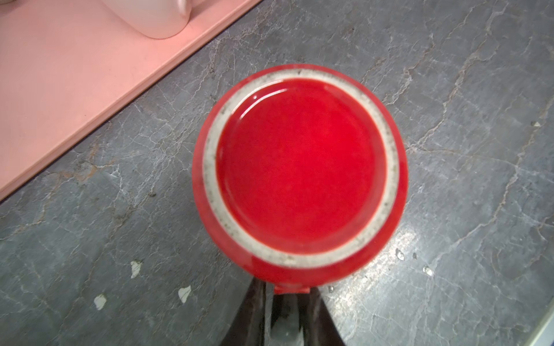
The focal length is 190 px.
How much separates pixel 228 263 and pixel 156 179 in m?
0.09

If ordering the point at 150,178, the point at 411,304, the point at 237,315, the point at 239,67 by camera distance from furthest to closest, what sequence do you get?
the point at 239,67 → the point at 150,178 → the point at 411,304 → the point at 237,315

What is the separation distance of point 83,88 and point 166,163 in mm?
107

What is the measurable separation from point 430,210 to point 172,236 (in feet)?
0.64

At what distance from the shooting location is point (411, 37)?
18.5 cm

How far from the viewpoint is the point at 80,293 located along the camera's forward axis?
138 mm

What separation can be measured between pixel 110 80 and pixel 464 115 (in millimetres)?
314

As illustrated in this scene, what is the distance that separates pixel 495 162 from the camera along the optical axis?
0.510 ft

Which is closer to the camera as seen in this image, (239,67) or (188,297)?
(188,297)

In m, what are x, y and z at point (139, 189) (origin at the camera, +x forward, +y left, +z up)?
(0.155, 0.115, -0.014)

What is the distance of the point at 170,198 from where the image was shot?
15.3cm

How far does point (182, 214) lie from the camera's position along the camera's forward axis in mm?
150

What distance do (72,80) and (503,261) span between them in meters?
0.38

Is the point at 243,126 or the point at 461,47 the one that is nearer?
the point at 243,126

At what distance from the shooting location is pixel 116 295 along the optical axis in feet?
0.45

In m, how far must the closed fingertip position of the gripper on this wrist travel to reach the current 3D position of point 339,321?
0.07

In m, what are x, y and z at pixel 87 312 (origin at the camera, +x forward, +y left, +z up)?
(0.135, 0.138, -0.093)

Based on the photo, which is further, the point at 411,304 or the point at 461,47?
the point at 461,47

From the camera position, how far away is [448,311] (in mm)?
132

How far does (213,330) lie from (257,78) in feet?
0.50

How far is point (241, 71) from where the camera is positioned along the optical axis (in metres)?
0.18

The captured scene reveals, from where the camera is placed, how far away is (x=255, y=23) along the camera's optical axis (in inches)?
7.54

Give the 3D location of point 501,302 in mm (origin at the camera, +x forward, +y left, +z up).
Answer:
(132, -149, -85)

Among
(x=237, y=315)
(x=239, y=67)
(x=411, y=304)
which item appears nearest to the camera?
(x=237, y=315)

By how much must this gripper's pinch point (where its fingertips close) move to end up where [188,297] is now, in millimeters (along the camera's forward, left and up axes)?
(42, 66, -33)

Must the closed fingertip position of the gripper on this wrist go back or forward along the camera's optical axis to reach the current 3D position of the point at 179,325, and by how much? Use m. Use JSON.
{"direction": "forward", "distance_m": 0.038}

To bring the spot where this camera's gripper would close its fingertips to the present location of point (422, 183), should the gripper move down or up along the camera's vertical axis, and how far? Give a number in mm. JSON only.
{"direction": "up", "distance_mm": 41}
